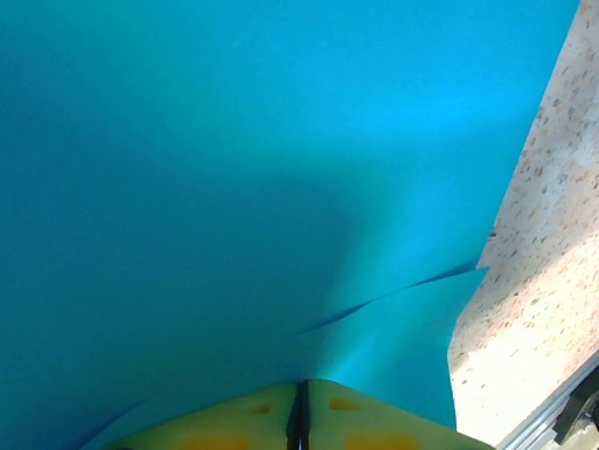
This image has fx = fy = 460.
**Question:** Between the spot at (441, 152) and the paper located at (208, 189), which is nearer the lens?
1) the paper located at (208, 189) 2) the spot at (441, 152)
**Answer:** 1) the paper located at (208, 189)

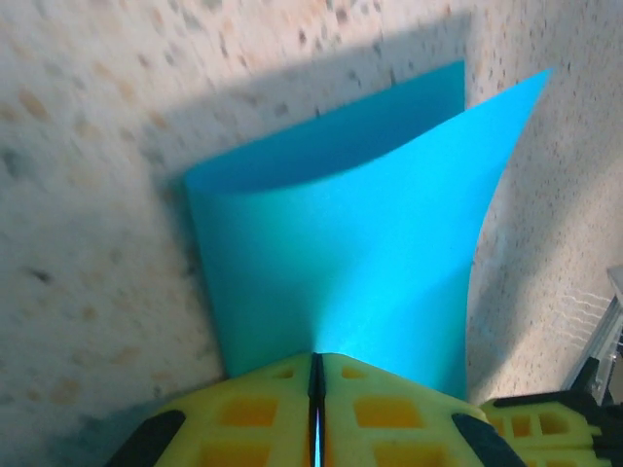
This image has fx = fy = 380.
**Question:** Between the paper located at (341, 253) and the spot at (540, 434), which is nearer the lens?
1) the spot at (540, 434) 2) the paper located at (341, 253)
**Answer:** 2) the paper located at (341, 253)

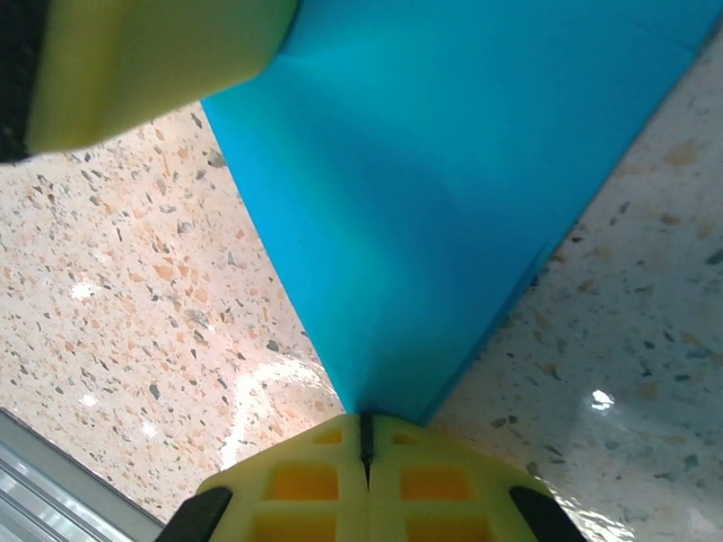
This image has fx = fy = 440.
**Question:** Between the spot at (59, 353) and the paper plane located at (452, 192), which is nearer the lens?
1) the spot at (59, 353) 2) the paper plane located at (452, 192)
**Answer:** 2) the paper plane located at (452, 192)

